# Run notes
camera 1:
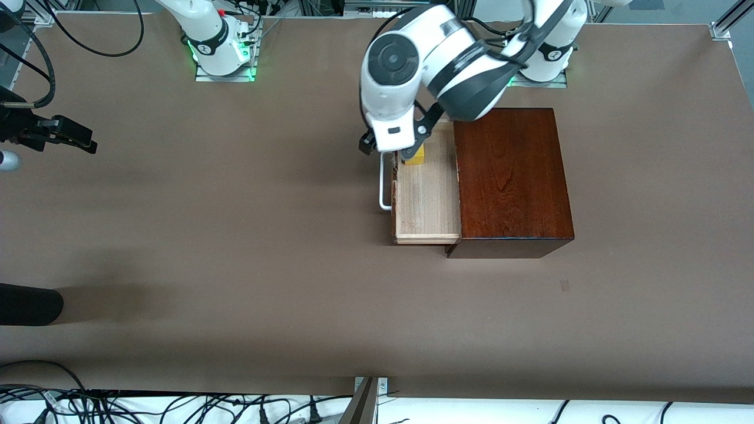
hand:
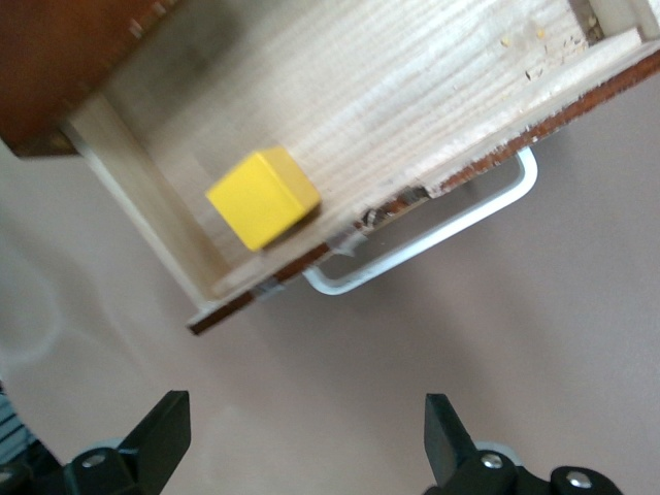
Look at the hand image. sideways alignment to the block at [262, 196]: left: 3.5 cm
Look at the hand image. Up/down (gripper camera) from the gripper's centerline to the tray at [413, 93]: up
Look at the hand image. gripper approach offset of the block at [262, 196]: 10.0 cm
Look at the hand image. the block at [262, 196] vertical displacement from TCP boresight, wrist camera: up: 8.9 cm
